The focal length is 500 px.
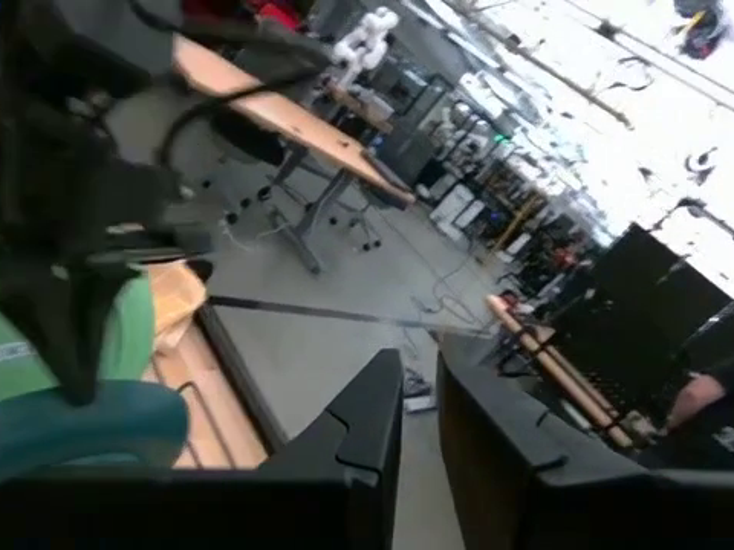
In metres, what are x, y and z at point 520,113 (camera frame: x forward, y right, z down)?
(5.051, 1.579, -1.656)

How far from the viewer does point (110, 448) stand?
309 mm

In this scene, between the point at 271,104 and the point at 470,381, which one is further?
the point at 271,104

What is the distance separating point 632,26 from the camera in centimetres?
380.5

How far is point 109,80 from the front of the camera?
0.23 meters

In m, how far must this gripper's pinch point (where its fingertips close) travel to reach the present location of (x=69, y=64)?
0.22

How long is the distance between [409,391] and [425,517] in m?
0.85

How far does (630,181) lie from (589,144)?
1.705ft

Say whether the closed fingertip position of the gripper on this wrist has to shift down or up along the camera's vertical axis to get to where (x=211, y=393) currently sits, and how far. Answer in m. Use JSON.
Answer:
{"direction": "down", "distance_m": 0.141}

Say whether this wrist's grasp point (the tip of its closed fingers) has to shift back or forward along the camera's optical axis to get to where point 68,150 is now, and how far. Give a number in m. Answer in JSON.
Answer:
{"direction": "forward", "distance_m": 0.136}

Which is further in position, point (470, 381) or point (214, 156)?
point (214, 156)

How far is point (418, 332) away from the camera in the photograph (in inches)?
147.09

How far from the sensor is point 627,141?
4501 millimetres

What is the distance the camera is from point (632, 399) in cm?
216.4

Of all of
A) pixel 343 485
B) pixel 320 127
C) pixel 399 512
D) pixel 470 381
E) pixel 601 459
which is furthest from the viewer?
pixel 320 127

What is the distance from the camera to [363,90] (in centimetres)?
363.7

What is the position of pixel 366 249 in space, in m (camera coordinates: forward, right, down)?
(4.478, -0.007, -0.227)

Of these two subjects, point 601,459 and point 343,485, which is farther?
point 601,459

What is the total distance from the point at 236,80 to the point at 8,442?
2476 mm

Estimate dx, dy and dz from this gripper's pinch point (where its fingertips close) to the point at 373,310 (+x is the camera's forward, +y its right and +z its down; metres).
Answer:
(3.407, 0.037, 0.237)

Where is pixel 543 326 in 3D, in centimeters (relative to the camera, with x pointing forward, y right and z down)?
(254.5, 91.5, 26.6)

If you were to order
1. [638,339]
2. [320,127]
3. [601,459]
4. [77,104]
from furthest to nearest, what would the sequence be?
[320,127], [638,339], [77,104], [601,459]

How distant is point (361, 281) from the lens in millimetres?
3801

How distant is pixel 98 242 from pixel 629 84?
5.10 meters

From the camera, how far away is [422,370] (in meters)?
3.28

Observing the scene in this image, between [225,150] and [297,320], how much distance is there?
3.629 ft

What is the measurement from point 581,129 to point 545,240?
1135 mm
